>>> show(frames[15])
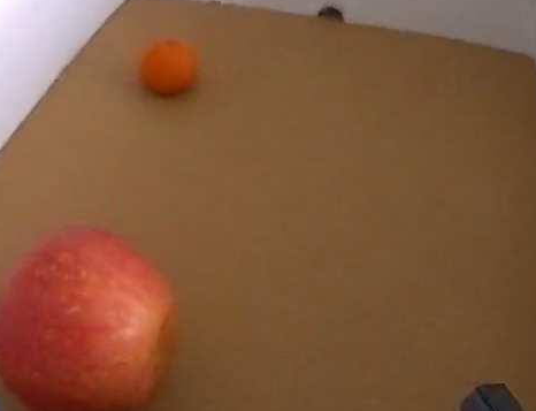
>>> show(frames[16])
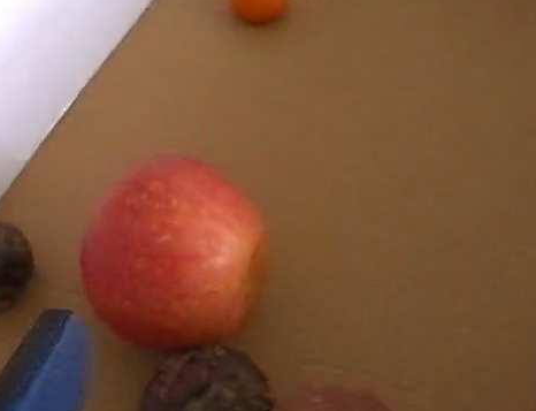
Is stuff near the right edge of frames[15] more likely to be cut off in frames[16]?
yes
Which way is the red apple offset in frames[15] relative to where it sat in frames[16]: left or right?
left
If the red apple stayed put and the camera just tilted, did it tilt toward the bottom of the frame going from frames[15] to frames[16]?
yes
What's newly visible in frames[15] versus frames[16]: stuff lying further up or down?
up
